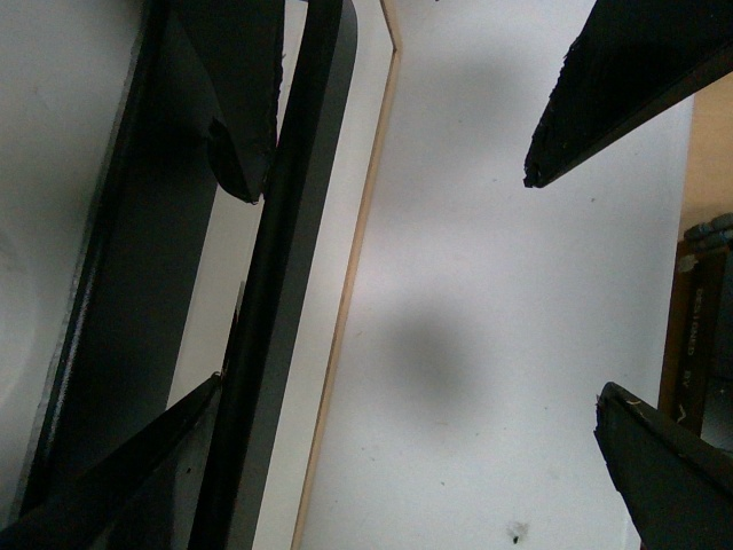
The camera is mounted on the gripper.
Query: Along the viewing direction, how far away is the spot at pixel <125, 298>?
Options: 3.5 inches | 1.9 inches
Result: 3.5 inches
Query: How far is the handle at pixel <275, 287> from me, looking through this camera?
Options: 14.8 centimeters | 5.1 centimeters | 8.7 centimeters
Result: 8.7 centimeters
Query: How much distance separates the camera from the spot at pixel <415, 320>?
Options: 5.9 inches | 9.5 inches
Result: 9.5 inches
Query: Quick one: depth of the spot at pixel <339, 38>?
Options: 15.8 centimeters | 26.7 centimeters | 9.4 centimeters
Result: 9.4 centimeters
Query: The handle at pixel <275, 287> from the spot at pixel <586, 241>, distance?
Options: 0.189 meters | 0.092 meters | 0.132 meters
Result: 0.189 meters
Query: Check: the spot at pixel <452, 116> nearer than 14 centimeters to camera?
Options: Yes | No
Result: No
